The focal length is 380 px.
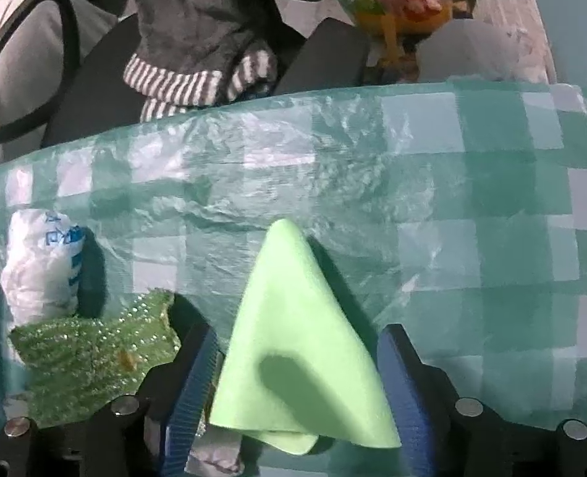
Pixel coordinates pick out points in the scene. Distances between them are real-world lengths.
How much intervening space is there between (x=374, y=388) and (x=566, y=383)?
0.09 meters

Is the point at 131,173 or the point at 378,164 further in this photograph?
the point at 131,173

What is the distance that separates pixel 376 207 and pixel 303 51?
0.16 metres

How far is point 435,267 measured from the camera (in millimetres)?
157

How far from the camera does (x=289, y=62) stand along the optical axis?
0.41m

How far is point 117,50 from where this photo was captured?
1.710 ft

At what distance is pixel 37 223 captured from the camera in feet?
0.60

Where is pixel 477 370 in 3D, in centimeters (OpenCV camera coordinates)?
(8.1, 5.8, 14.7)

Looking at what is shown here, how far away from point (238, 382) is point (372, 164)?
0.11 metres

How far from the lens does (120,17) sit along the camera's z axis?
1.17m

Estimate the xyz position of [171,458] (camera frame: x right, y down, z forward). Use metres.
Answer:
(-0.026, 0.047, 0.068)

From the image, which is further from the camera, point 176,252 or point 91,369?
point 176,252

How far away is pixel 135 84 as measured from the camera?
484mm

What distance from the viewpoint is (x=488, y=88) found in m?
0.16

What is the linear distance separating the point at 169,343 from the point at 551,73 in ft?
1.82

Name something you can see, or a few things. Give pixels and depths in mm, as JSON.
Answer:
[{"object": "bubble wrap", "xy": [95, 351], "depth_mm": 160}, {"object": "white bag", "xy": [42, 264], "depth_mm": 175}, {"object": "green cloth", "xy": [299, 351], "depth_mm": 143}]

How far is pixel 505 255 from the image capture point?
0.15 metres

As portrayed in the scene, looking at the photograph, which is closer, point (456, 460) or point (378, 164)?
point (456, 460)
